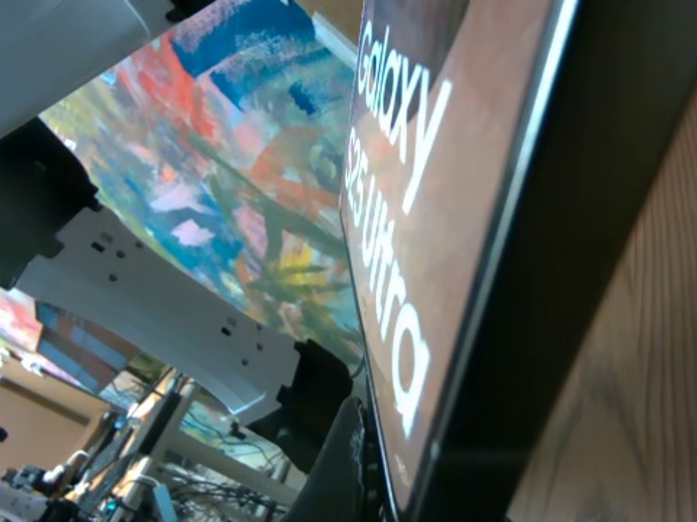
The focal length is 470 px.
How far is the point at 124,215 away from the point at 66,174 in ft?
3.822

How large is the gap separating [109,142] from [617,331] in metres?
1.186

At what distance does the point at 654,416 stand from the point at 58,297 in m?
0.389

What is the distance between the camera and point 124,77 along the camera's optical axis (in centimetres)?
99.5

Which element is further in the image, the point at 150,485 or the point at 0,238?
the point at 150,485

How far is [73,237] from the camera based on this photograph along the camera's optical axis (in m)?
0.317

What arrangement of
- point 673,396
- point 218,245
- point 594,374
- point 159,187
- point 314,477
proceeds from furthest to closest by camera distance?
point 218,245, point 159,187, point 594,374, point 673,396, point 314,477

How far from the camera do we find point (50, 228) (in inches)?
12.21

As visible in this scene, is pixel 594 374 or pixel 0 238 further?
pixel 594 374

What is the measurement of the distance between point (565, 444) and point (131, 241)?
1.129 ft

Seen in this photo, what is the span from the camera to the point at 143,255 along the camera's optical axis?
345mm

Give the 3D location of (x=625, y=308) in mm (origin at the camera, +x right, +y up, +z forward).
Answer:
(215, -37, 353)

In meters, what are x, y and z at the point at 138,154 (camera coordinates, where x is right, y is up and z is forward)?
(-0.506, 0.259, 1.163)

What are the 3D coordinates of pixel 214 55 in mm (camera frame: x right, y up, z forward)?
(-246, 378, 876)

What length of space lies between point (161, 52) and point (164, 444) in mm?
1039

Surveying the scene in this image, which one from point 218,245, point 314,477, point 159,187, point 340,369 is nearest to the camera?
point 314,477

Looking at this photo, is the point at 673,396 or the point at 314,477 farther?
the point at 673,396

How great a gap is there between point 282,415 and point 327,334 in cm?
117.1

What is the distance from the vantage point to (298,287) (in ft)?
4.547

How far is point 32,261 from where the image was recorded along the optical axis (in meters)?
0.300

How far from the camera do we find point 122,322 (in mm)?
330

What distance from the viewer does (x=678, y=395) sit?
11.16 inches

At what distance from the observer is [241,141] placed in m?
1.017
